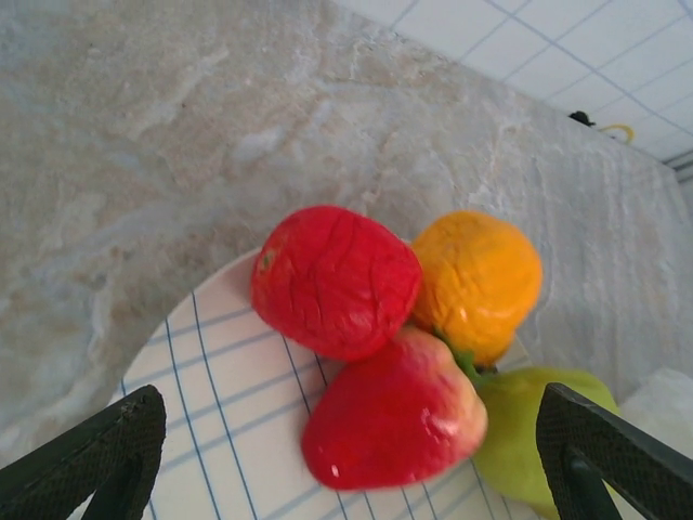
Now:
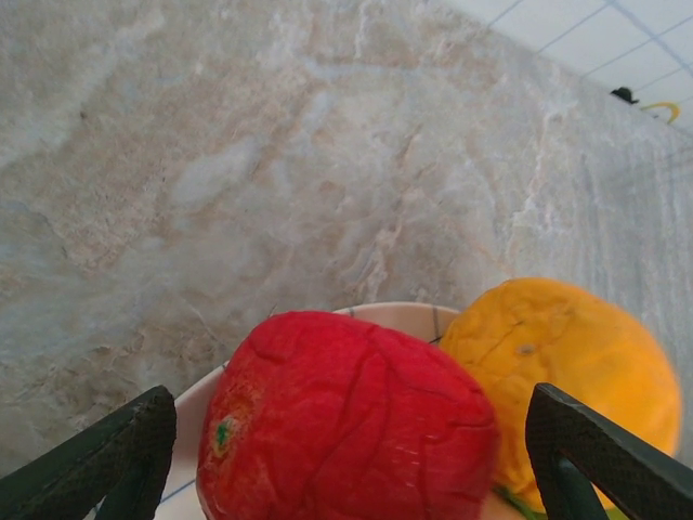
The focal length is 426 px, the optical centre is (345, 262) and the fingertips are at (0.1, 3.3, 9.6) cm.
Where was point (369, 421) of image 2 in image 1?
[343, 243]
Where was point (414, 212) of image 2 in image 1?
[390, 183]
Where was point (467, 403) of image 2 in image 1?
[400, 249]
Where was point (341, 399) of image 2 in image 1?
[328, 232]
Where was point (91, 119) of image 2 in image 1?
[187, 107]
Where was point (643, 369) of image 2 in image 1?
[512, 249]
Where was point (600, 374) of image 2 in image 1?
[484, 250]
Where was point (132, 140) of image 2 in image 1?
[210, 121]
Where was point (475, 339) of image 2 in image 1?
[422, 247]
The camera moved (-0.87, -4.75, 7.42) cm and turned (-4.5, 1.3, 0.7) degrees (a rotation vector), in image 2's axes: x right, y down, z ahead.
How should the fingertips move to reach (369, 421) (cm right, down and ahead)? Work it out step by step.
Match in image 1: (343, 243)
Lens distortion: small
Corrected for the turn = (343, 243) rotated by (4.5, -1.3, -0.7) degrees = (333, 209)
Disparity in y = 209 - 421 = -212 px
Pixels from centre = 209 - 262 = -53 px
Depth = (focal length * move down - pixels from centre * move ahead) / disparity = (426 * (-4.75) - (-53) * 7.42) / (-212) = (-2023.5 - (-393.26)) / (-212) = -1630.24 / (-212) = 7.7 cm
Right of the camera = (x - centre x) * depth / focal length = (369 - 345) * 7.7 / 426 = 0.4 cm
Down from the camera = (y - centre y) * depth / focal length = (421 - 262) * 7.7 / 426 = 2.9 cm
Offset = (right, down, depth) - fingertips = (0.4, 2.9, 7.7) - (0.1, 3.3, 9.6) = (0.3, -0.4, -1.9) cm
Would the fingertips close on that exact spot? maybe
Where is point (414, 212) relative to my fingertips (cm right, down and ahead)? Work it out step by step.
Match in image 1: (390, 183)
Lens distortion: small
Corrected for the turn = (390, 183) rotated by (4.5, -1.3, -0.7) degrees = (380, 148)
Disparity in y = 148 - 212 = -64 px
Pixels from centre = 148 - 262 = -114 px
Depth = (focal length * move down - pixels from centre * move ahead) / disparity = (426 * (-4.75) - (-114) * 7.42) / (-64) = (-2023.5 - (-845.88)) / (-64) = -1177.62 / (-64) = 18.4 cm
Right of the camera = (x - centre x) * depth / focal length = (414 - 345) * 18.4 / 426 = 3.0 cm
Down from the camera = (y - centre y) * depth / focal length = (212 - 262) * 18.4 / 426 = -2.2 cm
Offset = (right, down, depth) - fingertips = (3.0, -2.2, 18.4) - (0.1, 3.3, 9.6) = (2.9, -5.5, 8.8) cm
Would the fingertips close on that exact spot? no
